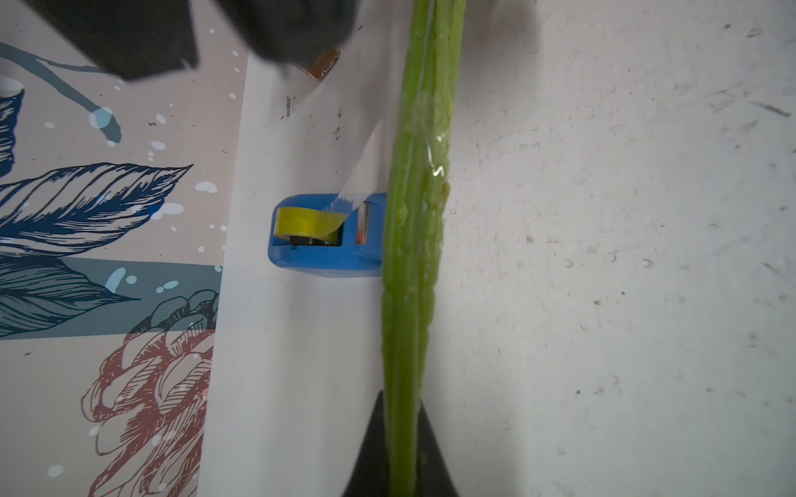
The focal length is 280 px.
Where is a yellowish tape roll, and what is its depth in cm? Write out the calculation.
Position in the image: (299, 221)
Endpoints: (275, 221), (339, 227)
Size in the image = √((339 - 275)² + (227 - 221)²) = 64 px
Real size ≈ 4.5 cm
Distance from the camera = focal length × real size / size in the image = 280 × 4.5 / 64 = 19.7 cm
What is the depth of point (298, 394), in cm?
25.3
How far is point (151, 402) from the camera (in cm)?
35.9
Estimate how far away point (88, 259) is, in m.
0.334
